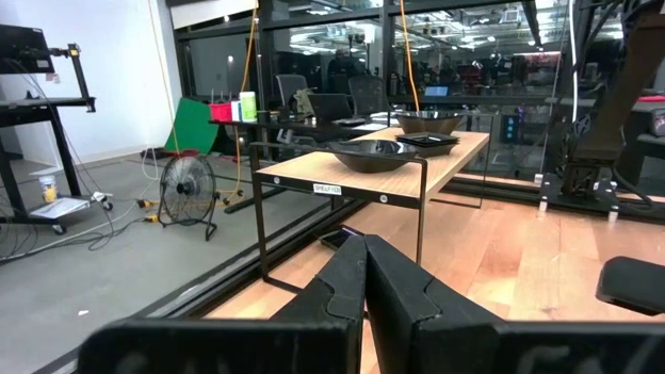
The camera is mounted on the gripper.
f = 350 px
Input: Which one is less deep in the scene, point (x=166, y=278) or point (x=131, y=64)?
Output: Point (x=166, y=278) is nearer the lens.
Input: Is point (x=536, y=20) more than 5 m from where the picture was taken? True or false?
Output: False.
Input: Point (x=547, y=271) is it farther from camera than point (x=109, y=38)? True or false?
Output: False.
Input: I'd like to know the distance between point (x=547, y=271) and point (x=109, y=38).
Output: Just about 4.98 m.
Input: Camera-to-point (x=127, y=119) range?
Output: Point (x=127, y=119) sits about 4.39 m away.
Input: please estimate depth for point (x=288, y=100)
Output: Around 3.09 m.
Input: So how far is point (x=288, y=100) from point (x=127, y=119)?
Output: It's about 2.58 m.
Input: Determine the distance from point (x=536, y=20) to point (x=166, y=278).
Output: Just about 3.68 m.
